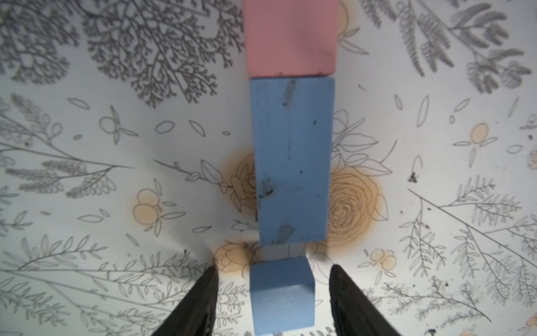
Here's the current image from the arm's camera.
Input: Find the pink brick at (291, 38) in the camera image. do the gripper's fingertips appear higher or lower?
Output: Lower.
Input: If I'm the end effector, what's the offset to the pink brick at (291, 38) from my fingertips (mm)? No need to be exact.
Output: Right by 6 millimeters, up by 95 millimeters and forward by 6 millimeters.
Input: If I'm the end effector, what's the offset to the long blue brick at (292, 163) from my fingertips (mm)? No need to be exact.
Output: Right by 8 millimeters, up by 58 millimeters and back by 0 millimeters.
